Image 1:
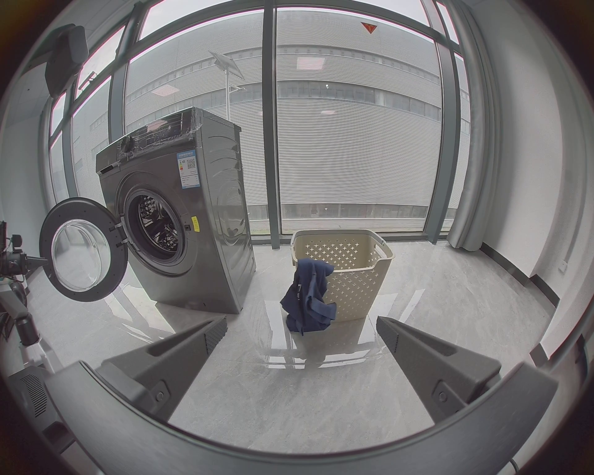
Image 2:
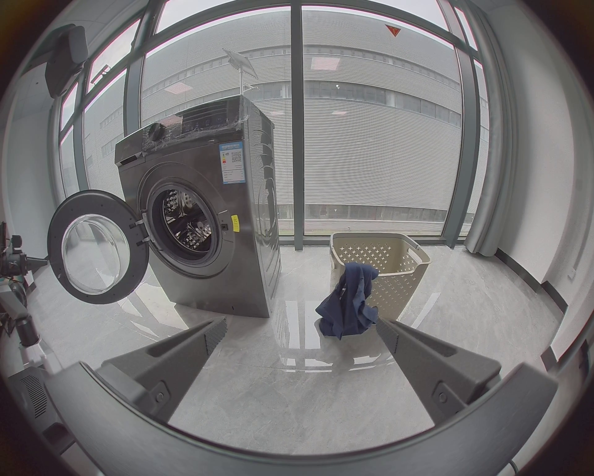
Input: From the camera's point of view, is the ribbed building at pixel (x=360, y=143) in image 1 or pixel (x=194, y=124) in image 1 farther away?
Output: The ribbed building at pixel (x=360, y=143) in image 1
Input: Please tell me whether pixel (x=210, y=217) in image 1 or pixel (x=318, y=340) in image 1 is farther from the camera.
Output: Pixel (x=318, y=340) in image 1
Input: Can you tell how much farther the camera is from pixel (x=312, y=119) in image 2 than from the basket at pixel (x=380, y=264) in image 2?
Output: 8.1 in
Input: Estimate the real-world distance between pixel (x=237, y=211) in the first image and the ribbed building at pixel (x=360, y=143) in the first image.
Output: 39.2 in
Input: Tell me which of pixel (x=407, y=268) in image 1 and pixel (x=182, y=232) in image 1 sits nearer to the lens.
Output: Pixel (x=182, y=232) in image 1
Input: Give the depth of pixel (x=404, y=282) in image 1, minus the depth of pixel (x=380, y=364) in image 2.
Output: 15.1 in
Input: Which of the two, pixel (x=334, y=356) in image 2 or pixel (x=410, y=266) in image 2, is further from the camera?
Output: Pixel (x=410, y=266) in image 2
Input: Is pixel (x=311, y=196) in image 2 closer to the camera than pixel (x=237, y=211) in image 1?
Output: No
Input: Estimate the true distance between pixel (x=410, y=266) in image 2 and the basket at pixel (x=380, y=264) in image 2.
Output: 6.2 in
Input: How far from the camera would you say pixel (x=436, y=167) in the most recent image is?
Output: 40.6 in
